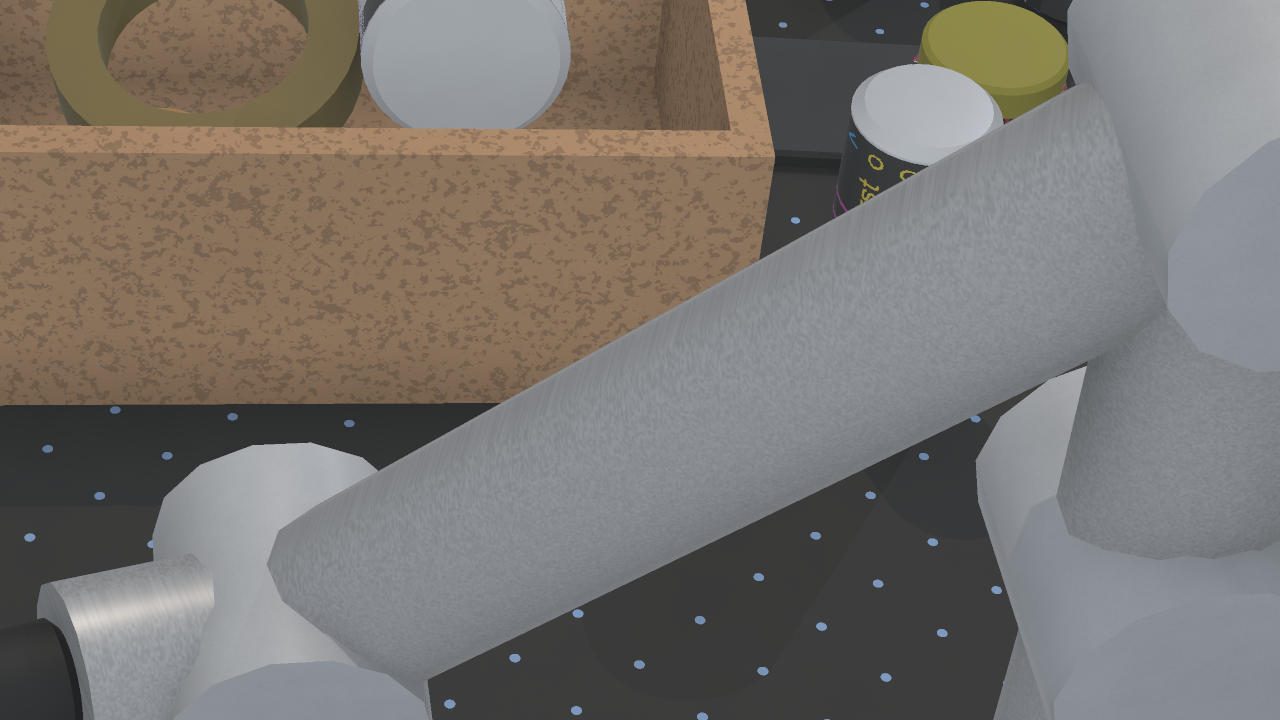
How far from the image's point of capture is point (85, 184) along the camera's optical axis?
0.95m

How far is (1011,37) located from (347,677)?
15.56 inches

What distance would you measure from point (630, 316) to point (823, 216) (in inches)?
5.70

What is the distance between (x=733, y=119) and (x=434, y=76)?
10.7 cm

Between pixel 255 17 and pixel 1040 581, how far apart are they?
508 mm

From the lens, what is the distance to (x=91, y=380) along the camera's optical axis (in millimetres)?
1011

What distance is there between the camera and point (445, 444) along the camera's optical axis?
794 millimetres

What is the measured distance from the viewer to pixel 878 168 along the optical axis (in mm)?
964

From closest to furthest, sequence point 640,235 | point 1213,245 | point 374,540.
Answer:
point 1213,245 < point 374,540 < point 640,235

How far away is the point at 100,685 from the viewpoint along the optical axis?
80.6 centimetres

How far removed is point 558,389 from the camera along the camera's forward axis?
0.77m

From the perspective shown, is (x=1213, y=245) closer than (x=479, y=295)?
Yes

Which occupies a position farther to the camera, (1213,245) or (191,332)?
(191,332)

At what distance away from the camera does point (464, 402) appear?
40.80 inches

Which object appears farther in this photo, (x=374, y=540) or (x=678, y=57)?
(x=678, y=57)

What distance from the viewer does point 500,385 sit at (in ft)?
3.38

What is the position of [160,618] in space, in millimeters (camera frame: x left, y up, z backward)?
(139, -75, -818)

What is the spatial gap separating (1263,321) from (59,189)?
458 millimetres

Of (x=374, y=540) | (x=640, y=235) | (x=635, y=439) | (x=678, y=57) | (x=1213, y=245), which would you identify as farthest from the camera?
(x=678, y=57)

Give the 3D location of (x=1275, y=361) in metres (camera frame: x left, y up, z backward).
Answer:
(-0.147, 0.000, -0.651)

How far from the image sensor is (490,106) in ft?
3.29

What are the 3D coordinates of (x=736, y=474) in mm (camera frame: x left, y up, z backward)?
(-25, -30, -730)

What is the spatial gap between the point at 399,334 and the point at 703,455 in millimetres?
299
